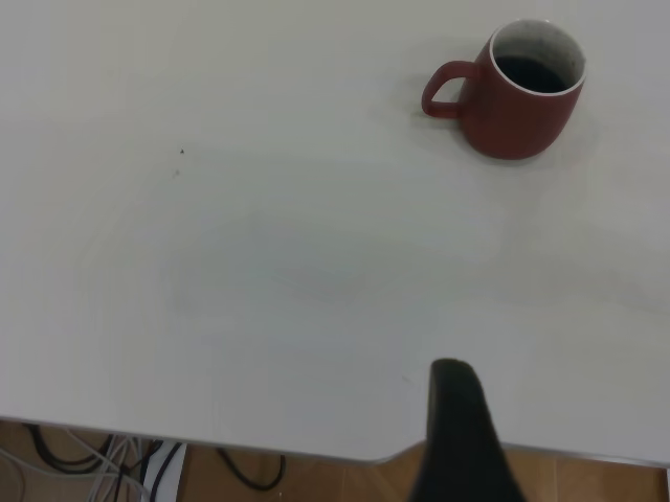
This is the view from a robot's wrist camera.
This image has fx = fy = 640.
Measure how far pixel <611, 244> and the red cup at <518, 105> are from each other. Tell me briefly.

Roughly 145 mm.

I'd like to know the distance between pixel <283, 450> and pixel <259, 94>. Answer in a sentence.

I'd say 314 mm.

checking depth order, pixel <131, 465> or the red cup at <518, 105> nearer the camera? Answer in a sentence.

The red cup at <518, 105> is nearer.

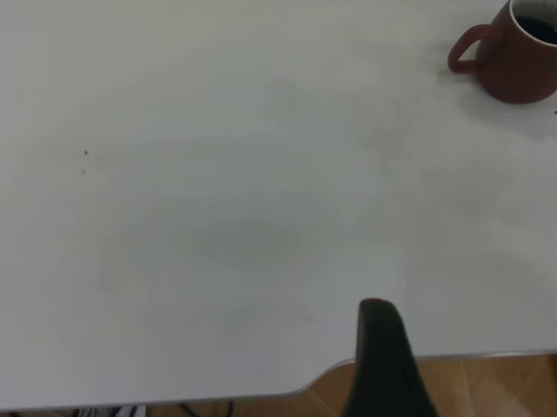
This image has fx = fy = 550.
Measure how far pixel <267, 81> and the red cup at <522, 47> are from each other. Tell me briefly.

Roughly 249 mm.

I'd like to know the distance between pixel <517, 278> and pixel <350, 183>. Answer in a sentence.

I'd say 173 mm.

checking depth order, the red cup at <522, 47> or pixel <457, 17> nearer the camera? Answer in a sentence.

The red cup at <522, 47> is nearer.

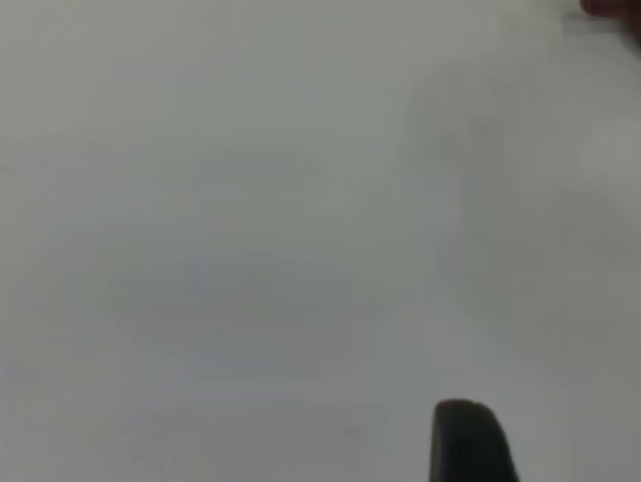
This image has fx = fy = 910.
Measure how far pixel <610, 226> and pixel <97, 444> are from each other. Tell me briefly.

Roughly 315 mm.

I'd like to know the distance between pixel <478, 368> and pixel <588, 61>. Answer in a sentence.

I'd say 226 mm.

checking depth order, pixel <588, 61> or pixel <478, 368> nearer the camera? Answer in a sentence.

Pixel <478, 368> is nearer.

